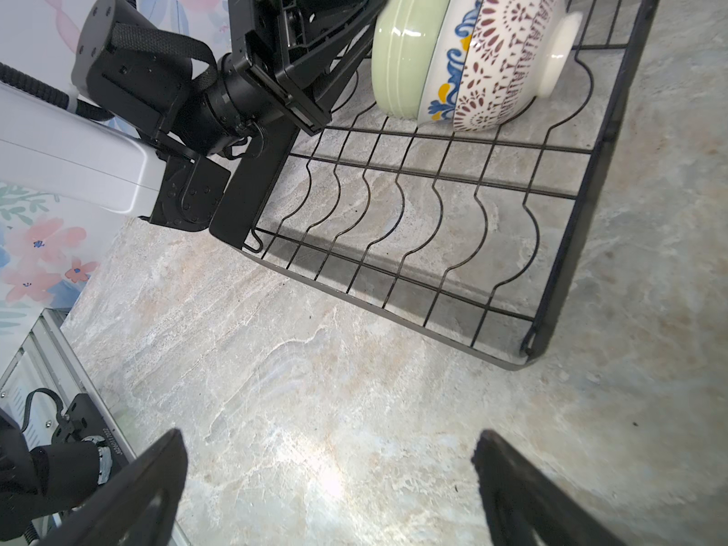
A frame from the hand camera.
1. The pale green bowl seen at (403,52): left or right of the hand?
right
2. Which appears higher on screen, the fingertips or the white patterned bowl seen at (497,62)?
the white patterned bowl seen at (497,62)
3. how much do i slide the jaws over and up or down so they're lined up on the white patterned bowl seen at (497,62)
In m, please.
0.107 right; 0.114 up
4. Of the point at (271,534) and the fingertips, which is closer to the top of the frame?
the fingertips
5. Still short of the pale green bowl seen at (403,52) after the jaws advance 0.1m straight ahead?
yes
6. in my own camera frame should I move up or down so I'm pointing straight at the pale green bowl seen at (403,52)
up
